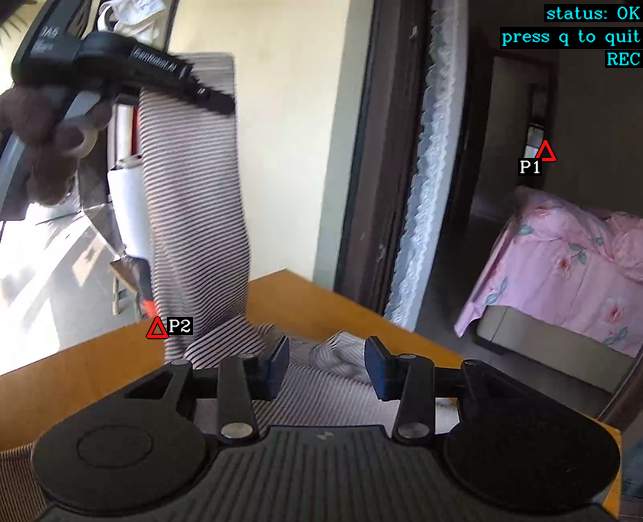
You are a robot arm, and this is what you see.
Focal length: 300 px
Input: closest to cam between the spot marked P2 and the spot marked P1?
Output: the spot marked P2
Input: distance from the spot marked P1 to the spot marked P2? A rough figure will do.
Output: ~3143 mm
